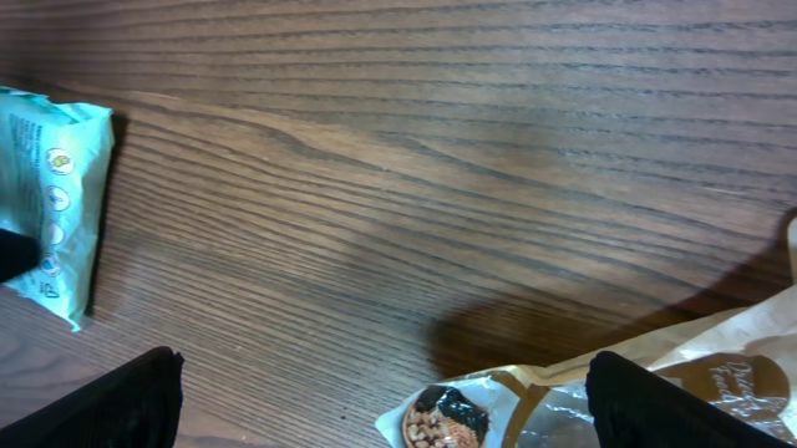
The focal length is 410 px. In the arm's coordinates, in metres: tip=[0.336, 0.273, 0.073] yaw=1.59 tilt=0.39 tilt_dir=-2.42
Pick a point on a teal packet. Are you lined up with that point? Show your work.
Teal packet: pixel (56, 136)
Going straight down, the gripper lands at: (444, 280)
Error right in the picture ≈ -0.178 m
Error up in the picture ≈ 0.060 m
Picture right, in the arm's axes = (cos(yaw), sin(yaw)) = (cos(1.59), sin(1.59)) = (-0.019, 1.000)
Picture up, in the arm's axes = (-sin(yaw), cos(yaw)) = (-1.000, -0.019)
Move = error right × picture right + error up × picture up = -0.178 × (-0.019, 1.000) + 0.060 × (-1.000, -0.019) = (-0.057, -0.179) m
Goal = tip + move = (0.336, 0.273) + (-0.057, -0.179) = (0.279, 0.094) m
Length of the move = √((-0.057)² + (-0.179)²) = 0.188 m
Lined up (within 0.02 m)? 0.188 ≥ 0.02, so no
